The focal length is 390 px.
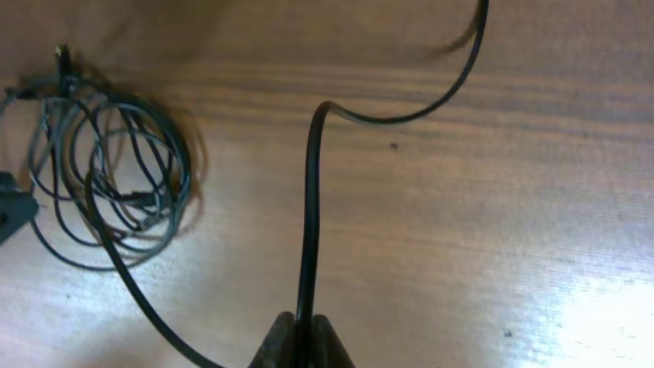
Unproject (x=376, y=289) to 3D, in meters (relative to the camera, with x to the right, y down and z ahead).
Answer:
(0.033, 0.072, 0.265)

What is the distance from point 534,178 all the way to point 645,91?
0.06 meters

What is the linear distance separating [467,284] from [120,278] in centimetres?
27.7

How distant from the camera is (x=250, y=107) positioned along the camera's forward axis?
258 mm

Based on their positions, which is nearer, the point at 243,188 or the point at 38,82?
the point at 243,188

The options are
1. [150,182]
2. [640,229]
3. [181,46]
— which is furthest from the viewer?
[150,182]

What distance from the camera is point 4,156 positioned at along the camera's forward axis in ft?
1.07

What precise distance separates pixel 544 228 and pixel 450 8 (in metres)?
0.14

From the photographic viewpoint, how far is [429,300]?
0.845ft

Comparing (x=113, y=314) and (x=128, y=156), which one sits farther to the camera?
(x=113, y=314)

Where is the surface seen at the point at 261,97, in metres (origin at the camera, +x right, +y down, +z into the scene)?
(-0.043, -0.057, 0.255)

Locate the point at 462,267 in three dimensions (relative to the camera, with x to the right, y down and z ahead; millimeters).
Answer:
(85, 53, 247)

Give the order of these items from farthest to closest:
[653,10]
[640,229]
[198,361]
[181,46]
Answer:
[198,361] → [181,46] → [640,229] → [653,10]

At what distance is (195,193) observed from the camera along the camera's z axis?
28.4 cm

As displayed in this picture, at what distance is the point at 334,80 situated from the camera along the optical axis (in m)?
0.24

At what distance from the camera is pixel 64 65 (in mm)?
284

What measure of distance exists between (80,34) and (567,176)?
338 millimetres

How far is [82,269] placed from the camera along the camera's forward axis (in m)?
0.33

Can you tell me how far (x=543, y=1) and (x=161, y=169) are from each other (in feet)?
0.85

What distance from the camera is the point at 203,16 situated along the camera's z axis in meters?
0.25

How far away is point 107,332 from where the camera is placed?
34.1 cm

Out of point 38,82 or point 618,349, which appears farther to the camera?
point 38,82

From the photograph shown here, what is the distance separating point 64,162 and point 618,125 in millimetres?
383
